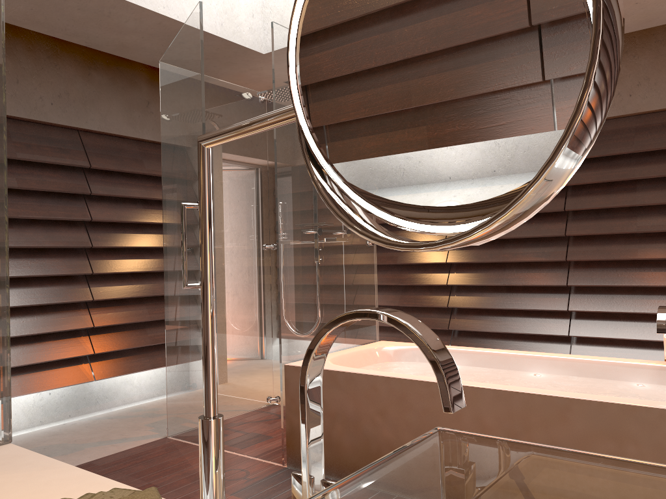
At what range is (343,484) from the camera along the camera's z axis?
0.51 m

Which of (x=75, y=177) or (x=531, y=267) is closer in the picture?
(x=75, y=177)

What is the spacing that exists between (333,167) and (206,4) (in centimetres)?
381

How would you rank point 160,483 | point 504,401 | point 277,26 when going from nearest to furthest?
point 504,401
point 160,483
point 277,26

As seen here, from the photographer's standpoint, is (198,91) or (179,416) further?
(179,416)

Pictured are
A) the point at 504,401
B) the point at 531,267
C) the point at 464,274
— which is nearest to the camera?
the point at 504,401

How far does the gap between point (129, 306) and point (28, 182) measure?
1.15 meters

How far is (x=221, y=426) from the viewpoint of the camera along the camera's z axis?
1.46 feet

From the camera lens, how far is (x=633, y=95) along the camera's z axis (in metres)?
4.14

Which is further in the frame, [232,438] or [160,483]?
[232,438]

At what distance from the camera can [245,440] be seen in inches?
128

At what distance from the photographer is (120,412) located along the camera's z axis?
3.95 meters

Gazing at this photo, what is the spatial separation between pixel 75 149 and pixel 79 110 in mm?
289

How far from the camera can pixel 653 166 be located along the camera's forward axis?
4029mm

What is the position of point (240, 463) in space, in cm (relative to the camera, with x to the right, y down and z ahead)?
(-46, 107, 288)

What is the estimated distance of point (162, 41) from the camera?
12.7 ft

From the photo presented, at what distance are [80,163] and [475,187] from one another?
166 inches

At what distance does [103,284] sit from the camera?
4.21 metres

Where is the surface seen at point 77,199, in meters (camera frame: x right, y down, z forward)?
(-1.82, -0.36, 4.10)

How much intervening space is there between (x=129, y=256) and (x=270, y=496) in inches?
99.6

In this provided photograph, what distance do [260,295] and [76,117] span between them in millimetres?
1830

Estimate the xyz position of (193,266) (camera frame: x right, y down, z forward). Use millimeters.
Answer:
(-673, 80, 2782)

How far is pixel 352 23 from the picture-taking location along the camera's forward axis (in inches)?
11.9
